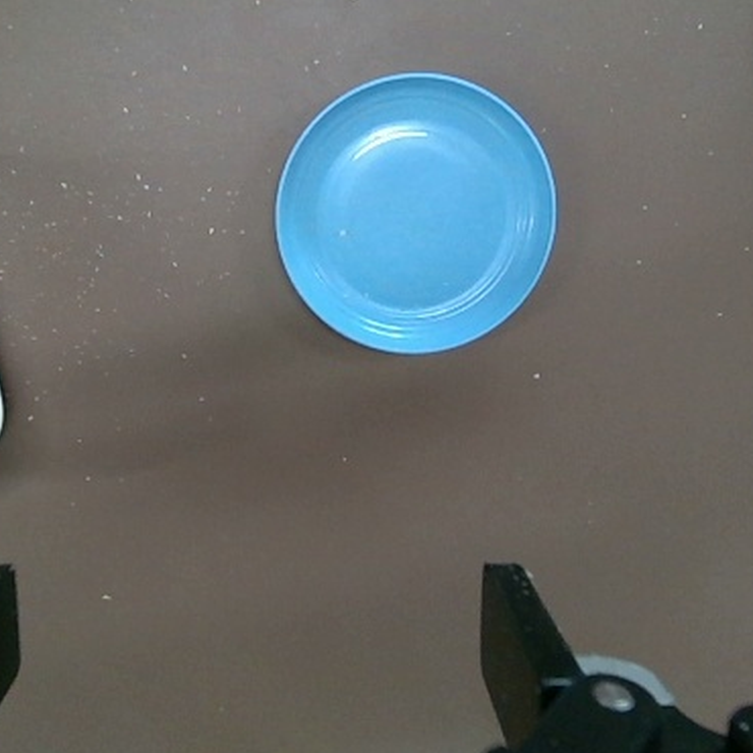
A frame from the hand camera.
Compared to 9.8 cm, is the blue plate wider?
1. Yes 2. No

1

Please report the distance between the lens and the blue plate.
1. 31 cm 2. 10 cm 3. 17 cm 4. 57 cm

4

